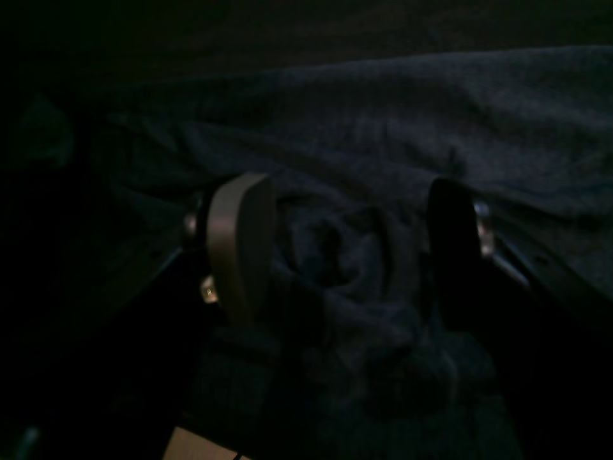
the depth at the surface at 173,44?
about 0.268 meters
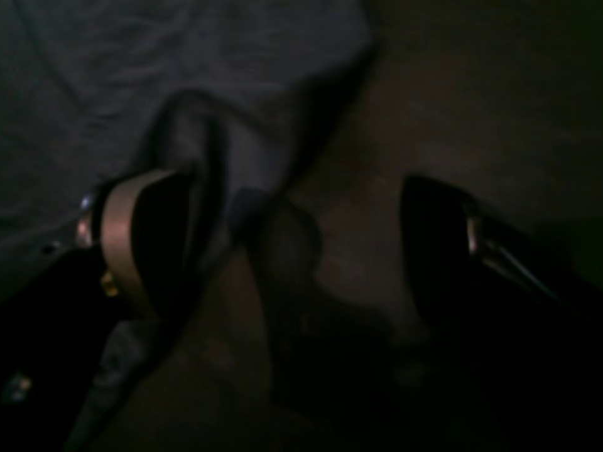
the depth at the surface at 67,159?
about 0.188 meters
